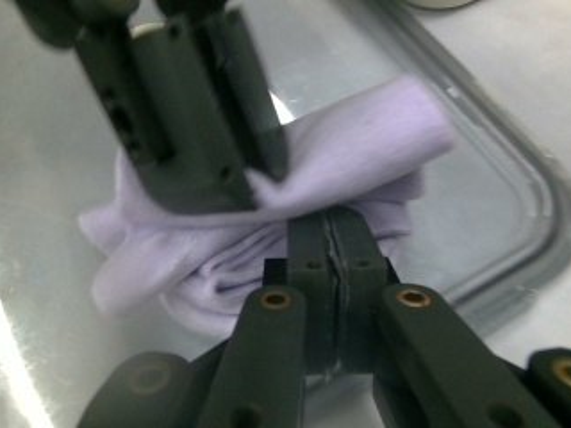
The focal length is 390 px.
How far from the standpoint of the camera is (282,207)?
8.4 cm

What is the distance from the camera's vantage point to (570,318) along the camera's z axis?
10.9 cm

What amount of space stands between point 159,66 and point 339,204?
0.05 m

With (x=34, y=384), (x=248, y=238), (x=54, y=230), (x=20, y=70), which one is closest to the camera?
(x=248, y=238)

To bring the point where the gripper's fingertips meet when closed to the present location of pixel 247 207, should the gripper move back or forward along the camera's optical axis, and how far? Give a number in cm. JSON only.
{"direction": "back", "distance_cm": 3.0}

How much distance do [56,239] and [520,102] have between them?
0.17 metres

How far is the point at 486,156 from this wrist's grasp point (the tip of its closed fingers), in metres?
0.07

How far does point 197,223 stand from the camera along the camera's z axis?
86 millimetres

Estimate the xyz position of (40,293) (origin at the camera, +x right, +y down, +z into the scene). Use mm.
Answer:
(-80, 26, 126)

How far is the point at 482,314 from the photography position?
0.11 metres

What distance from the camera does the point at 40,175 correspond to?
0.14 m

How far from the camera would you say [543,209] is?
0.399 feet

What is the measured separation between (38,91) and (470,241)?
179 mm

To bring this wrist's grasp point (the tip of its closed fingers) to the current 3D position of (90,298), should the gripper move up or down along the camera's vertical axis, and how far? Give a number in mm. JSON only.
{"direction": "down", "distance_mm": 21}

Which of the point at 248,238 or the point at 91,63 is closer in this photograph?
the point at 91,63

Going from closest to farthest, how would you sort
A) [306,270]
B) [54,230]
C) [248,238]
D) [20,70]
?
[306,270]
[248,238]
[54,230]
[20,70]

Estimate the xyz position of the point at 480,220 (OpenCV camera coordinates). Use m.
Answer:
(0.062, 0.002, 0.123)

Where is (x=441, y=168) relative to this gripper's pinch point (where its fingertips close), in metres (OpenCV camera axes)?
(0.044, -0.022, 0.019)

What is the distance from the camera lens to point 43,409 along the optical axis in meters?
0.11

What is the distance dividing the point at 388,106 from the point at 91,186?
4.40 inches

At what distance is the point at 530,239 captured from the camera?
118 millimetres

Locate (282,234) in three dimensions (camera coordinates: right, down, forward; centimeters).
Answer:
(-0.1, 0.5, 9.1)

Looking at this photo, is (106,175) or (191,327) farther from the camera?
(106,175)

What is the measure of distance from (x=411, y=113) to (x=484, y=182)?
6.9 centimetres

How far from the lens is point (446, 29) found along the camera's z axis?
0.16 metres
